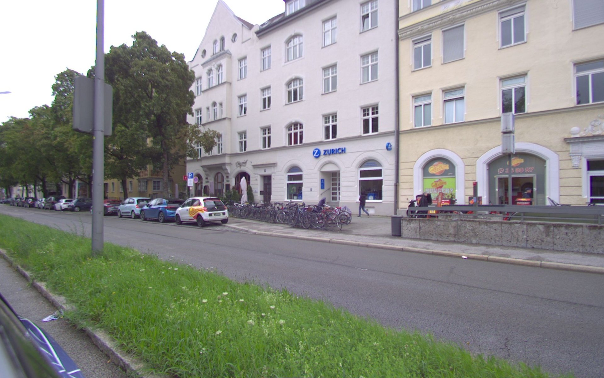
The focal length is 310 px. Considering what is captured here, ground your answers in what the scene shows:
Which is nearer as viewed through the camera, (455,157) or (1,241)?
(1,241)

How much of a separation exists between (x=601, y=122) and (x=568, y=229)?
9289mm

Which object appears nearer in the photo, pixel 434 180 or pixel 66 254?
pixel 66 254

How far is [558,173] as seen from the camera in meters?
14.6

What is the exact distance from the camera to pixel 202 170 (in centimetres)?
3382

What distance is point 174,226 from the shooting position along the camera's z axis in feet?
59.3

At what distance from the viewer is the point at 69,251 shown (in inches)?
228

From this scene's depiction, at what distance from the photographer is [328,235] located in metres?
12.1

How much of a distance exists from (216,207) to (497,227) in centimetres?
1289

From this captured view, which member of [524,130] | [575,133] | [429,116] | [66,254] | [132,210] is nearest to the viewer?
[66,254]

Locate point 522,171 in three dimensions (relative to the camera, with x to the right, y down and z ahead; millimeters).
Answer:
(11337, -818, 15831)

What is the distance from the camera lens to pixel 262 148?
28.5 metres

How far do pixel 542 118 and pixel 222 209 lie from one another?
16571 millimetres

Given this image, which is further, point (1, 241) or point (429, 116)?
point (429, 116)

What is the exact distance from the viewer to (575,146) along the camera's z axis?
14.3 metres

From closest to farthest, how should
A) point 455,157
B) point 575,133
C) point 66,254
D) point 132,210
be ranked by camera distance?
point 66,254
point 575,133
point 455,157
point 132,210

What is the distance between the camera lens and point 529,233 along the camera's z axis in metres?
8.62

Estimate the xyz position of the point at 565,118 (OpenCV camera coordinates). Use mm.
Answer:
(12425, -3112, 14534)

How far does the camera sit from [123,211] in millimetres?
23820

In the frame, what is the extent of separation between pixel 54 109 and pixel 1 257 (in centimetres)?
3614

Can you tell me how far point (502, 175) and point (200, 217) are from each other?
16007 millimetres

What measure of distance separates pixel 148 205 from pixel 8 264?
14.5 metres

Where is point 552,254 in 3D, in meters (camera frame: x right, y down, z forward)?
(6.33, 1.61, 7.80)
